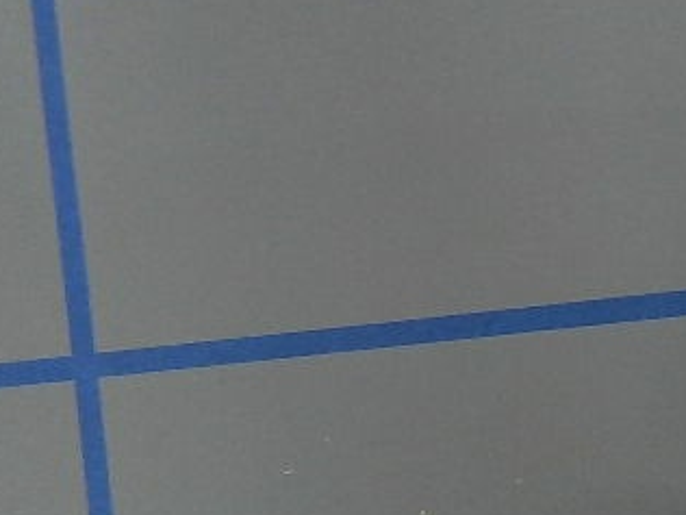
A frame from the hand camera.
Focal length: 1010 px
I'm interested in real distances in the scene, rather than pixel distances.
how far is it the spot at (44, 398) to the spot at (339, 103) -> 16.3 centimetres.
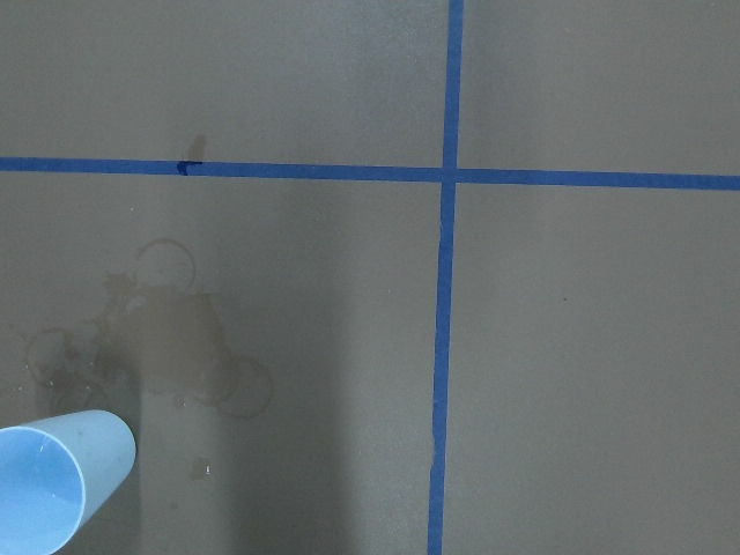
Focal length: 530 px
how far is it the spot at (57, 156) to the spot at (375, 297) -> 25.0 centimetres.
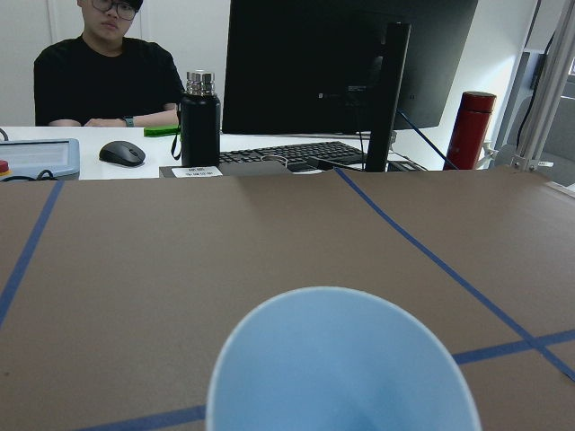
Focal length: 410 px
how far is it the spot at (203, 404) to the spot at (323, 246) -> 22.6 centimetres.
